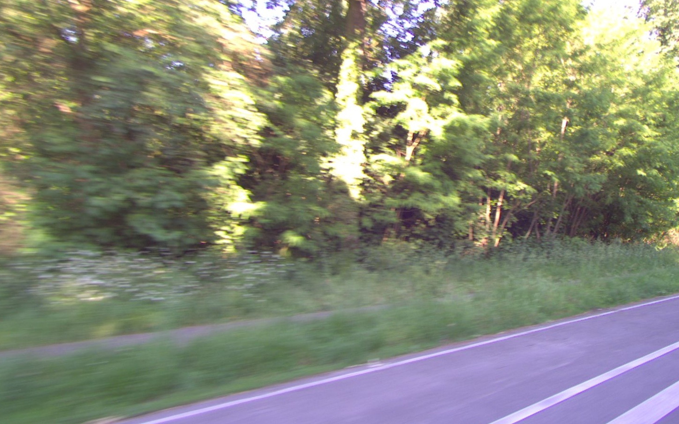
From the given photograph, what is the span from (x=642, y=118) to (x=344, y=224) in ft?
46.9

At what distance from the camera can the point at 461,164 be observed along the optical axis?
15.1 m

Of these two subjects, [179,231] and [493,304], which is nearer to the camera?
[493,304]

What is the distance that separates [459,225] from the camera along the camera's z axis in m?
15.8

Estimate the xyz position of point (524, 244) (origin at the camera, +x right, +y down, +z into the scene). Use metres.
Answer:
(7.88, 1.34, 19.28)

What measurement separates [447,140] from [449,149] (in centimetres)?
51

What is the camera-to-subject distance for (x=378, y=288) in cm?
1110

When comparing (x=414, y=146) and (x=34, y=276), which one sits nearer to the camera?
(x=34, y=276)

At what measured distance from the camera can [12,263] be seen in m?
8.65

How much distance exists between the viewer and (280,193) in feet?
45.0

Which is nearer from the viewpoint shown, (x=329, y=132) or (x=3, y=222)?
(x=3, y=222)

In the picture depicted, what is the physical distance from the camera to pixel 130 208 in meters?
11.3

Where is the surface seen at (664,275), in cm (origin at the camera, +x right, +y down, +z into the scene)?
(969, 182, 1312)

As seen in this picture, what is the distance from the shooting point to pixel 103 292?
320 inches

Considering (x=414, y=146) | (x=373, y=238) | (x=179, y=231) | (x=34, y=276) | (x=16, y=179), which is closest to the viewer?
(x=34, y=276)

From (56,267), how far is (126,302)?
59.3 inches

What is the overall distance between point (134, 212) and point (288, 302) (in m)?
3.46

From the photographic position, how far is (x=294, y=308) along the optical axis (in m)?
9.36

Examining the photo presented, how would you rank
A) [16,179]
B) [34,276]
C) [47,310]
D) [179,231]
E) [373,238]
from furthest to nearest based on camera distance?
[373,238]
[179,231]
[16,179]
[34,276]
[47,310]

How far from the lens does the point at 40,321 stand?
7201 millimetres

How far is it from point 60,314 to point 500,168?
1452cm

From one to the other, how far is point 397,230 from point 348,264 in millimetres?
3768

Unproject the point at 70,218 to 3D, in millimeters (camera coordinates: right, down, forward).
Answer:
(-5130, 132, 9412)
